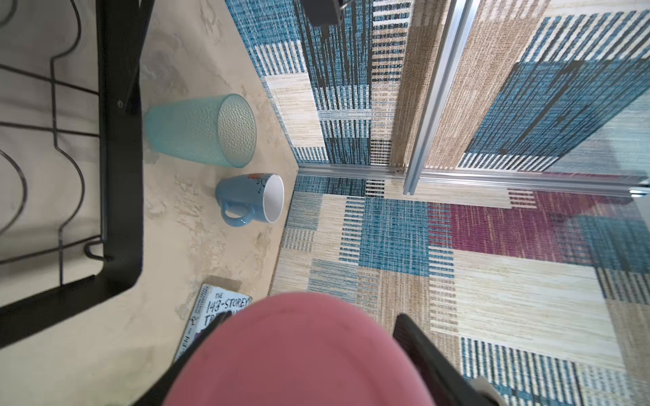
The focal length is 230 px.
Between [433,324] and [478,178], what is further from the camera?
[478,178]

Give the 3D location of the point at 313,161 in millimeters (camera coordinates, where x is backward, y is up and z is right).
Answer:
(-810, 120, -4)

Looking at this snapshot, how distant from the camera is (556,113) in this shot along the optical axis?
46.8cm

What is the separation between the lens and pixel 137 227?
0.22m

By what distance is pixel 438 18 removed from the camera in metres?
0.38

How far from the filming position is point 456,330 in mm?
557

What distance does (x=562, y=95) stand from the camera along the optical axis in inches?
17.12

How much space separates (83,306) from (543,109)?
75.7 centimetres

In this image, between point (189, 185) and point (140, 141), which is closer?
point (140, 141)

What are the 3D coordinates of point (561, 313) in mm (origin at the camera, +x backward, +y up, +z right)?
(-527, -252, 574)

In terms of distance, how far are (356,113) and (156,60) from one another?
438 millimetres

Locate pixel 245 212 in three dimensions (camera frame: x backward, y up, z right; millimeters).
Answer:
(-377, -25, -113)

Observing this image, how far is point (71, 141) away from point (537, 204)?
0.95 meters

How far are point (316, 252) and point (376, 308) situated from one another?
0.23 m

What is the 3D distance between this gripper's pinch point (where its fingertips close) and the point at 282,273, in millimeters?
649

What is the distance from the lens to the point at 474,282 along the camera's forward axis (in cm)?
59.0

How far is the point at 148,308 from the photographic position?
0.30 metres

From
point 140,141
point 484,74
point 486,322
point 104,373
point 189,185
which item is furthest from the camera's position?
point 486,322

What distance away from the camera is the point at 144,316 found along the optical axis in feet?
0.96

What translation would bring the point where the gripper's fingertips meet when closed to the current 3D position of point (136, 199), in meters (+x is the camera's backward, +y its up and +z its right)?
(-0.120, 0.048, -0.168)

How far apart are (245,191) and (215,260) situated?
14.0 centimetres

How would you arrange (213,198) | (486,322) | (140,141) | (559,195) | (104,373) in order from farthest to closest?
(559,195) → (486,322) → (213,198) → (104,373) → (140,141)

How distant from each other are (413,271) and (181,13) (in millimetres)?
705

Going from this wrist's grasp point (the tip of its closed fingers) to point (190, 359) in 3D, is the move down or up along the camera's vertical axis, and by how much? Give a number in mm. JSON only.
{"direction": "up", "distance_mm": 20}

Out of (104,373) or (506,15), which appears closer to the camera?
(104,373)

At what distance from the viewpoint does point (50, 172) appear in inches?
7.53

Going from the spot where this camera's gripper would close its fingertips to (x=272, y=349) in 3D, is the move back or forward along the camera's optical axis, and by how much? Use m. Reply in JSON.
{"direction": "back", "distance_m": 0.052}
